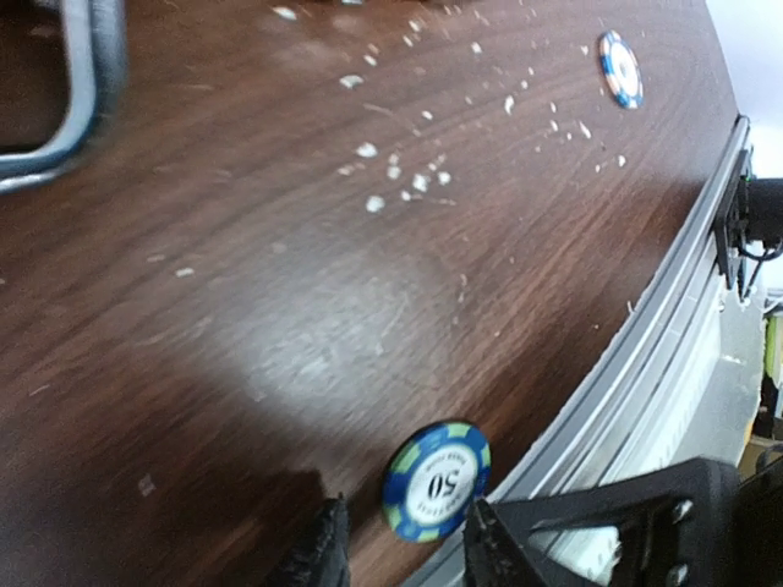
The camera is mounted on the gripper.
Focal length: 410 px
Operator: aim check on the poker chip at (x=438, y=471), tolerance 2.4 cm
Robot: Yes.
Operator: How far must the end effector move forward until its tips are level with the poker chip at (x=438, y=471), in centimetres? No need to be exact. Leave out the unit.
Robot: 2
